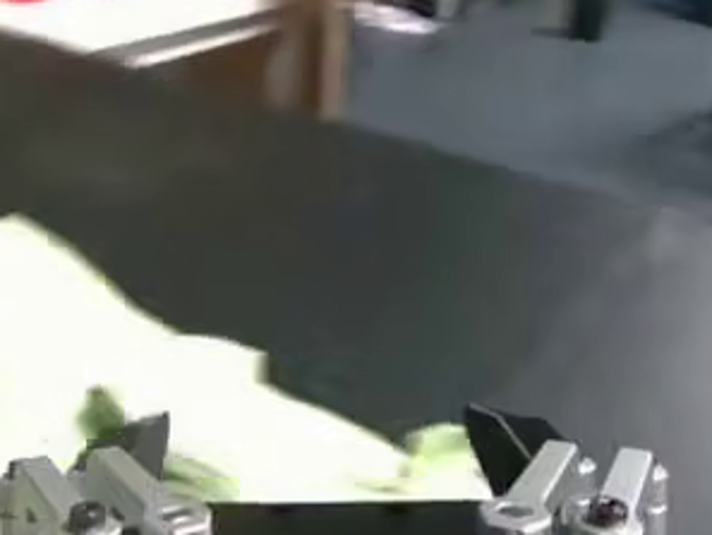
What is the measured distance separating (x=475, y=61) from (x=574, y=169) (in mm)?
1498

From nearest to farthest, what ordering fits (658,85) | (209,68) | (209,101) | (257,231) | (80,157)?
1. (257,231)
2. (80,157)
3. (209,101)
4. (209,68)
5. (658,85)

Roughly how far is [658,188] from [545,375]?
2.714 meters

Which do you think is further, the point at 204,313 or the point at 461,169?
the point at 461,169

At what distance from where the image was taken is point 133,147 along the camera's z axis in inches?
22.54

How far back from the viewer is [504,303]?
1.424ft

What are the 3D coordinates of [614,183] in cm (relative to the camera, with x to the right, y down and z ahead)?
(91.5, -30.2, 290.3)

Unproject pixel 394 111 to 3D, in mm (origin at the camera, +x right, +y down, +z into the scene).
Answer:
(156, -669, 3399)

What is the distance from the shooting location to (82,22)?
91.9 cm

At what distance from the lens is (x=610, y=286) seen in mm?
462

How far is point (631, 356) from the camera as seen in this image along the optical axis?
403 millimetres

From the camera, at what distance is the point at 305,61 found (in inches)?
52.22

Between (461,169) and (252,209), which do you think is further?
(461,169)

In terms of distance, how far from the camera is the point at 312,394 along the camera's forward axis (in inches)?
13.73

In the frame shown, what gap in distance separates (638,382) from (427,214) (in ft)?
0.606

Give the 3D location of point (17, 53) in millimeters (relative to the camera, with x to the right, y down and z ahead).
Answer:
(-338, -213, 753)

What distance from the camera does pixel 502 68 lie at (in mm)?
4229

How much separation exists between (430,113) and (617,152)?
2.523 ft

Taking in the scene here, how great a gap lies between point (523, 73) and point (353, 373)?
4.043 metres

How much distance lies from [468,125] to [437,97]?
37.0 cm

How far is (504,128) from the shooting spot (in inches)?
131.75

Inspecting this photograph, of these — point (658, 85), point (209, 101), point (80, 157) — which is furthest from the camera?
point (658, 85)

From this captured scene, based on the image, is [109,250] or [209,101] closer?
[109,250]
